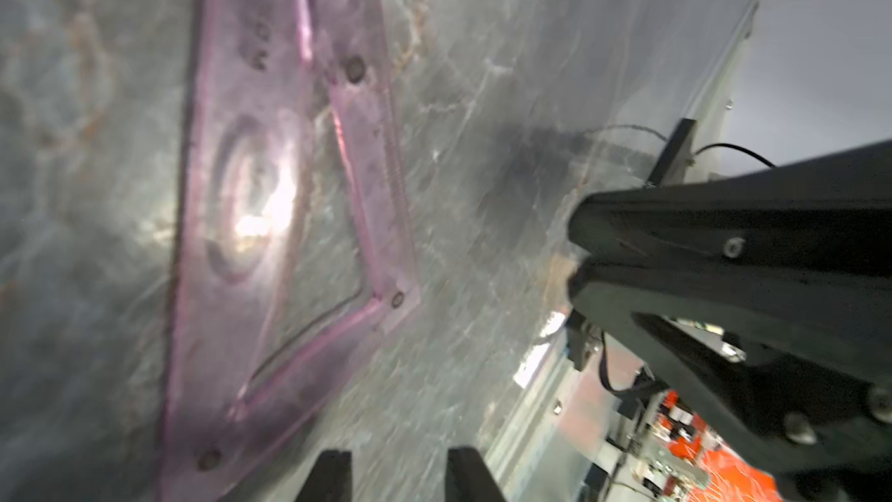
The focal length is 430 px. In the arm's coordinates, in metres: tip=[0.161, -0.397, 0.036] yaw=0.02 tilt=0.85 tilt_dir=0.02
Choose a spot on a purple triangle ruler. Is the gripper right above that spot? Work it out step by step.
Purple triangle ruler: pixel (291, 21)
Where the gripper would land: (339, 426)
Offset right in the image ≈ -0.004 m
Offset up in the image ≈ 0.086 m
Image right, in the arm's axes = (cos(yaw), sin(yaw)) = (cos(0.02), sin(0.02)) = (1.000, 0.020)
Image up, in the arm's axes = (-sin(yaw), cos(yaw)) = (-0.020, 1.000)
Move = offset right × image right + offset up × image up = -0.004 × (1.000, 0.020) + 0.086 × (-0.020, 1.000) = (-0.006, 0.086) m
Target = tip + move = (0.161, -0.397) + (-0.006, 0.086) = (0.155, -0.311) m
Length of the move = √((-0.006)² + 0.086²) = 0.086 m
Lined up (within 0.02 m)? 0.086 ≥ 0.02, so no
